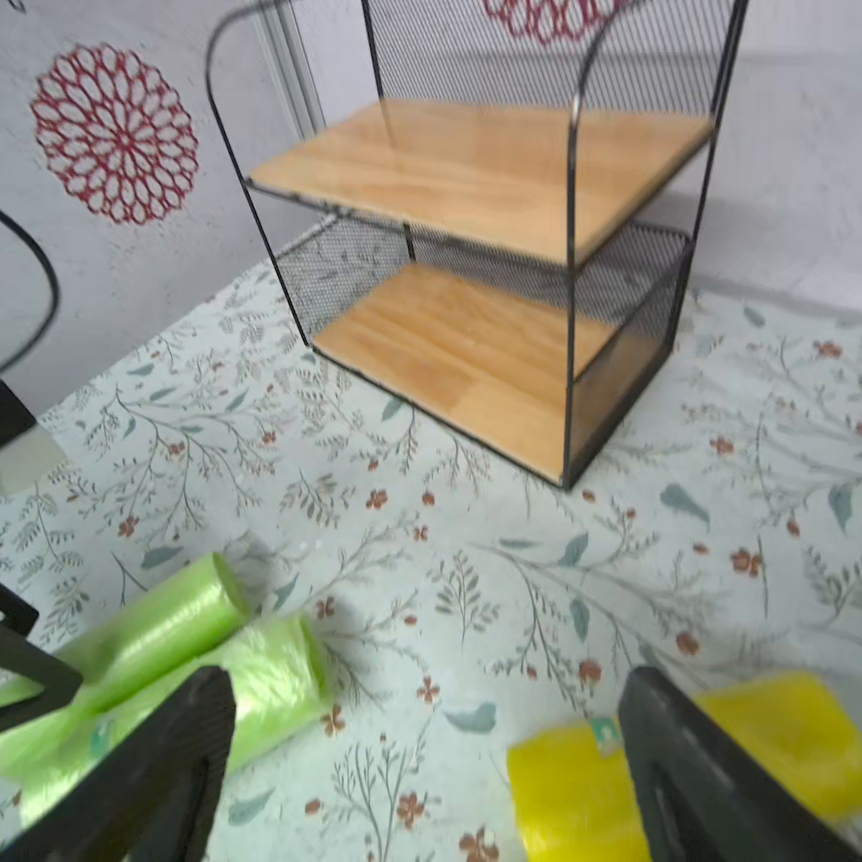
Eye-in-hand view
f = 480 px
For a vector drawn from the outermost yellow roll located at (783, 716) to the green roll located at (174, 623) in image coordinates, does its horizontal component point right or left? Left
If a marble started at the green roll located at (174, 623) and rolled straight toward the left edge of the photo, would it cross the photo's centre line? No
